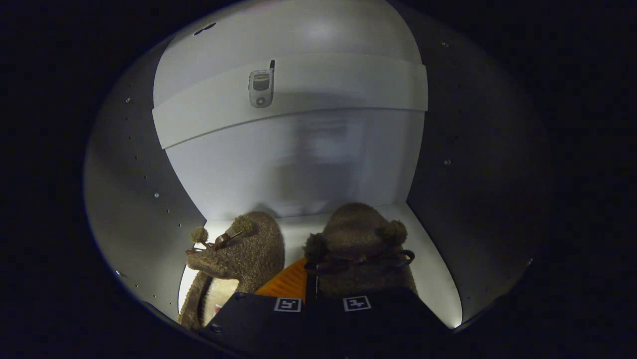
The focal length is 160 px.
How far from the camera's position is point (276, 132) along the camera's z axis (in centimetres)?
14.5

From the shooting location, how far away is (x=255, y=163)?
167 mm

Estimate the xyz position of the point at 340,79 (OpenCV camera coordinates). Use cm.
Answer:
(1.6, -10.7, 11.3)

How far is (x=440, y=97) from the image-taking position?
0.335ft

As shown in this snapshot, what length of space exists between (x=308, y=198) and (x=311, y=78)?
0.516ft

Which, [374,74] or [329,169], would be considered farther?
[329,169]

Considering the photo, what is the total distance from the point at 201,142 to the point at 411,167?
251 millimetres

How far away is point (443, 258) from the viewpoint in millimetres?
132

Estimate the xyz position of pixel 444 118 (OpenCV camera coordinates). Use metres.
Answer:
(0.115, -0.073, 0.109)

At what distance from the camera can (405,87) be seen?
11.6 centimetres

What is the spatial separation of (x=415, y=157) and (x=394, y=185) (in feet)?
0.167

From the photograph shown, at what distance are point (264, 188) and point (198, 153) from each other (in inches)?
3.89

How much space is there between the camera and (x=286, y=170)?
17.6 centimetres

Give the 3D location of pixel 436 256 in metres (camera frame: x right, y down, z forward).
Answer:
(0.132, 0.094, 0.139)

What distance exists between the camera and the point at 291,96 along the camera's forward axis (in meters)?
0.122

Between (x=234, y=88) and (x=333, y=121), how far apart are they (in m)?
0.103

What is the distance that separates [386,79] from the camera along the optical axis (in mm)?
112

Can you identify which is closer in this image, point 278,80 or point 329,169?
point 278,80

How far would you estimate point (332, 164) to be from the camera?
17.4 centimetres

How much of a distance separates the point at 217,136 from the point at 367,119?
15.4 cm

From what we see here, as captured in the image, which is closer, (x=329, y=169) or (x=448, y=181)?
(x=448, y=181)
